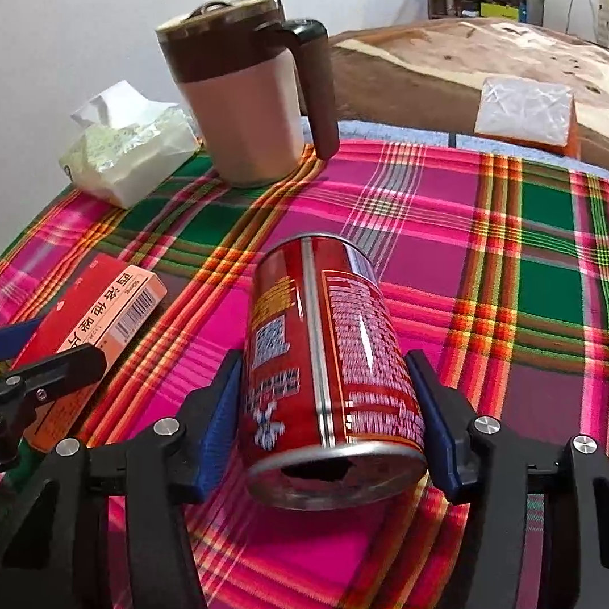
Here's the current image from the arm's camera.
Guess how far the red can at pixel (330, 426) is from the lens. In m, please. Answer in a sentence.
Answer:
The camera is separated from the red can at pixel (330, 426) by 0.075 m.
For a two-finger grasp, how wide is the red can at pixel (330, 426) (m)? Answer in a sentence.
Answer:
The breadth of the red can at pixel (330, 426) is about 0.046 m.
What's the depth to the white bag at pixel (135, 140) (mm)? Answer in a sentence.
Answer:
Along the camera's viewing axis, the white bag at pixel (135, 140) is 248 mm out.
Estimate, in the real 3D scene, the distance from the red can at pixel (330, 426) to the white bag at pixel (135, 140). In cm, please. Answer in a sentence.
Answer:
The Euclidean distance from the red can at pixel (330, 426) to the white bag at pixel (135, 140) measures 27.6 cm.
